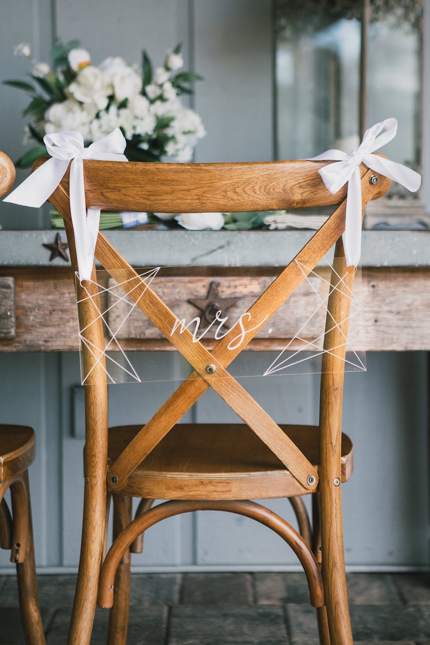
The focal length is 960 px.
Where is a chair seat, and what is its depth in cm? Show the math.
Position in the image: (219, 462)
Edge pixels: (112, 462), (352, 458)
Size in pixels = √((352 - 112)² + (462 - 458)²) = 240 px
Real size ≈ 33.0 cm
Depth = focal length × real size / size in pixels = 960 × 33.0 / 240 = 132.0 cm
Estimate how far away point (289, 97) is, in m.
2.121
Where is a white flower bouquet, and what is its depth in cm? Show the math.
Position in the image: (112, 102)
Edge pixels: (3, 81), (199, 116)
Size in pixels = √((199 - 3)² + (116 - 81)²) = 199 px
Real size ≈ 39.3 cm
Depth = focal length × real size / size in pixels = 960 × 39.3 / 199 = 189.6 cm
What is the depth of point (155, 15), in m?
2.115
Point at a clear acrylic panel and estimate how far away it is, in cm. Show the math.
Position in the image: (217, 322)
Edge pixels: (81, 329), (360, 323)
Size in pixels = √((360 - 81)² + (329 - 323)²) = 279 px
Real size ≈ 36.9 cm
Depth = focal length × real size / size in pixels = 960 × 36.9 / 279 = 127.0 cm
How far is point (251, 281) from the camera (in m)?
1.266
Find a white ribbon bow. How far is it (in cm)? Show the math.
Position in the image: (54, 177)
Edge pixels: (72, 131), (80, 278)
Size in pixels = √((80 - 72)² + (278 - 131)²) = 147 px
Real size ≈ 18.8 cm
Depth = focal length × real size / size in pixels = 960 × 18.8 / 147 = 122.8 cm
